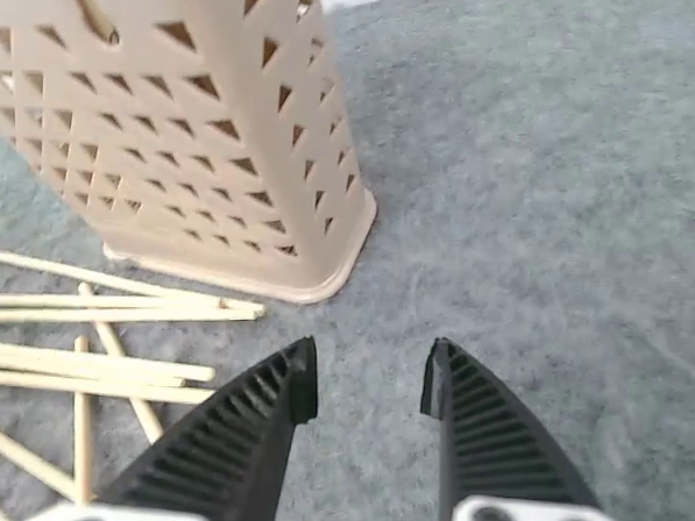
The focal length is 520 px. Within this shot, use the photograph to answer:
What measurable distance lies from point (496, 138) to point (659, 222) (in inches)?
3.42

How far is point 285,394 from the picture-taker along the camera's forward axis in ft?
0.36

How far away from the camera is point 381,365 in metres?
0.20

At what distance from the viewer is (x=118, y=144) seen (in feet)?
0.62

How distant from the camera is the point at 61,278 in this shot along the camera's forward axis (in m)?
0.28

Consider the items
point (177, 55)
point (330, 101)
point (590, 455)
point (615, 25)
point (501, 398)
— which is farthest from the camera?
point (615, 25)

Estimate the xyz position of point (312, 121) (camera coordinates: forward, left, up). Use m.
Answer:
(0.186, 0.012, 0.049)

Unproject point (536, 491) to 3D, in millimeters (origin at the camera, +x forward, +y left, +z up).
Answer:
(83, -30, -36)

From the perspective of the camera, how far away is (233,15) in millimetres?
140

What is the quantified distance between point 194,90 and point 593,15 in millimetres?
266

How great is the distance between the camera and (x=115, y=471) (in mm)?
203

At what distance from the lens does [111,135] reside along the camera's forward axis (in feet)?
0.61

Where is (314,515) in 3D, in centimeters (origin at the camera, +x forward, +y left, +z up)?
(17.8, 1.1, -8.6)

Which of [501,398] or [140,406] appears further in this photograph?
[140,406]

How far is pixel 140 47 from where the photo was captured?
146mm

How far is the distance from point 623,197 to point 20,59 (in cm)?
23.6

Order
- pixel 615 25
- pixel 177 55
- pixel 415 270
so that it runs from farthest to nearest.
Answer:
pixel 615 25 > pixel 415 270 > pixel 177 55

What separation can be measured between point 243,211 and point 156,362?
0.08 meters

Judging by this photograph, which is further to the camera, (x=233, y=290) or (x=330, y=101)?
(x=233, y=290)

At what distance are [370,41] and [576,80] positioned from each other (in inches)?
5.60

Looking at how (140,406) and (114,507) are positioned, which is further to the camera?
(140,406)

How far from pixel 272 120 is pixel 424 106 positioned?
15.4cm

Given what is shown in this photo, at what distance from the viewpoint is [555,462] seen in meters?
0.09
